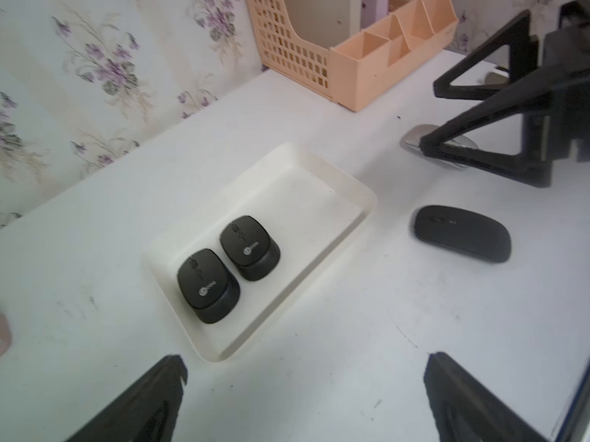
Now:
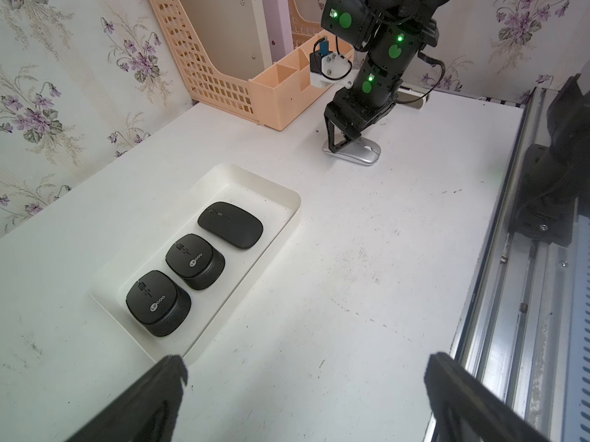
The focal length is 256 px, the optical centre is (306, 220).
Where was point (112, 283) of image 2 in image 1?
[165, 253]
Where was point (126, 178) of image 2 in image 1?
[190, 142]
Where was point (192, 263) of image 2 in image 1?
[247, 251]
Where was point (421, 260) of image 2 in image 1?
[520, 305]
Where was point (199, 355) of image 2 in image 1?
[243, 353]
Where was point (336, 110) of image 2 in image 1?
moved
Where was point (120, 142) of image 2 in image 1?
[188, 103]
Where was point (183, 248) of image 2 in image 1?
[239, 231]
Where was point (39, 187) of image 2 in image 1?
[112, 139]
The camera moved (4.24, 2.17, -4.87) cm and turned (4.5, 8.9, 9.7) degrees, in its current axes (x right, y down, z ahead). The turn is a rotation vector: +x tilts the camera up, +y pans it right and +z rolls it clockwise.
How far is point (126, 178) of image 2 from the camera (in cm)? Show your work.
Same point in image 1: (190, 142)
Lens distortion: small
Corrected for the turn = (190, 142) rotated by (-4.5, -8.9, -9.7) degrees = (130, 183)
Disparity in y = 183 - 178 = 5 px, too small to triangulate
Estimated depth ≈ 51.4 cm
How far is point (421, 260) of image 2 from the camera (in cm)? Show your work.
Same point in image 1: (520, 305)
Lens distortion: small
Corrected for the turn = (520, 305) rotated by (-4.5, -8.9, -9.7) degrees = (475, 286)
Disparity in x = 475 - 421 = 54 px
Pixels from centre = 475 - 306 = 169 px
Depth = (focal length * move right - pixels from centre * move ahead) / disparity = (256 * 4.24 - 169 * (-4.87)) / 54 = (1085.44 - (-823.03)) / 54 = 1908.47 / 54 = 35.3 cm
